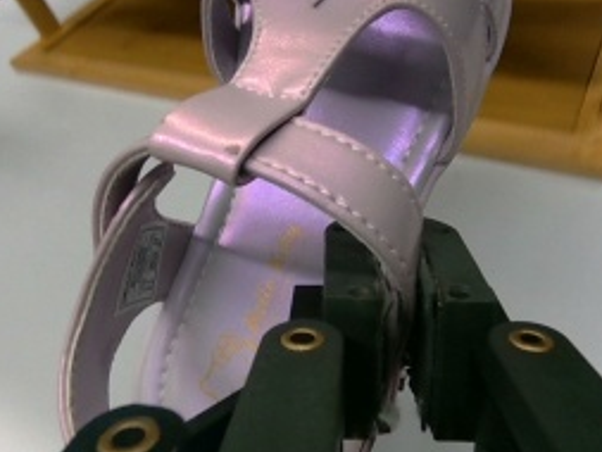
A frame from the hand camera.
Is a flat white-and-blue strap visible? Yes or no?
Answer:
No
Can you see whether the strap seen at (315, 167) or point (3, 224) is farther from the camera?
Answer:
Point (3, 224)
